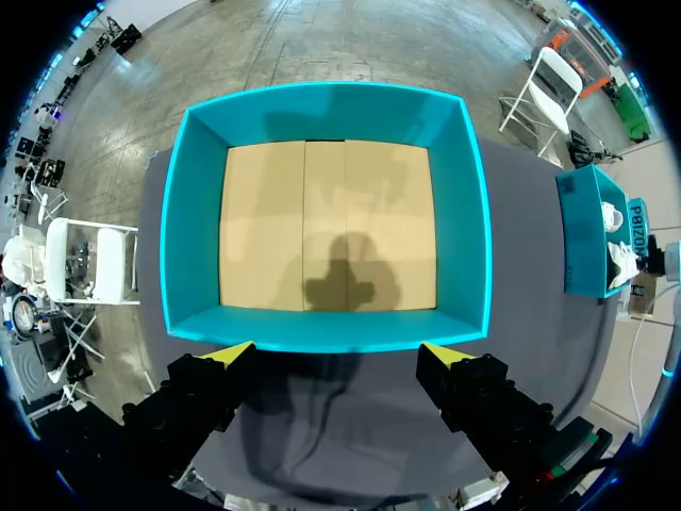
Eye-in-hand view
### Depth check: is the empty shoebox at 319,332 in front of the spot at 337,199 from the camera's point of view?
Yes

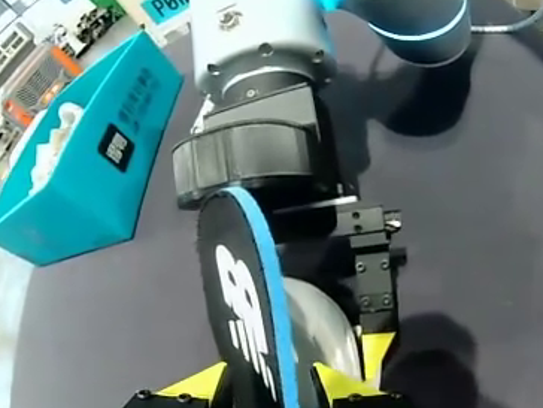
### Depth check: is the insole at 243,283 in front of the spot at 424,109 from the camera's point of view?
Yes

